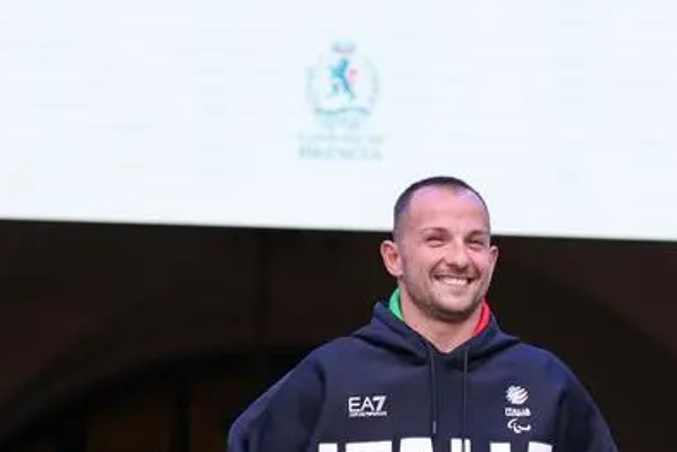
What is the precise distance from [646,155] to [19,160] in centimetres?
166

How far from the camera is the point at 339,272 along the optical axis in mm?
19394

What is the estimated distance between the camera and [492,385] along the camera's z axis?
8.82 meters

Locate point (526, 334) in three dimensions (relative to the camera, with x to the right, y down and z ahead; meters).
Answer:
(0.66, 0.38, 19.46)

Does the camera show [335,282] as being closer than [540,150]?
No

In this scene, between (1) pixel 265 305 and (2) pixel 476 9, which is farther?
(1) pixel 265 305

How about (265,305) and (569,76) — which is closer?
(569,76)

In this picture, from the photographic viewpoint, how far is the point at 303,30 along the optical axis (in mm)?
14754

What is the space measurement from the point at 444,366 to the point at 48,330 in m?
10.9

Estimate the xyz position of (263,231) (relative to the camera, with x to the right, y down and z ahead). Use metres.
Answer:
(-0.26, 0.02, 19.50)

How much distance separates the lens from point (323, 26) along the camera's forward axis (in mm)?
14753

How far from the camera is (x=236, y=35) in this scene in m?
14.8

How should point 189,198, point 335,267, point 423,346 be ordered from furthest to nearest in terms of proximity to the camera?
point 335,267 > point 189,198 > point 423,346

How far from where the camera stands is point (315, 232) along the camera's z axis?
19.4 metres

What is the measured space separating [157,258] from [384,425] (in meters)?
10.9

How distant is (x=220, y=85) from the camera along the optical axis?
14.7 metres

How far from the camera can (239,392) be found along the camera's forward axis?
20.2 meters

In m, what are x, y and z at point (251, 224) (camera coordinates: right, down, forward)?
(-0.22, 0.00, 14.38)

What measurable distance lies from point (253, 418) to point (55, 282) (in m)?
10.8

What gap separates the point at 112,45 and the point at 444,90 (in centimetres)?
89

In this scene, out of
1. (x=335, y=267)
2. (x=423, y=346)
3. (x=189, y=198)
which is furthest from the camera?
(x=335, y=267)

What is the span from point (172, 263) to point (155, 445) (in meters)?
1.06

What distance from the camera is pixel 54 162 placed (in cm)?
1461
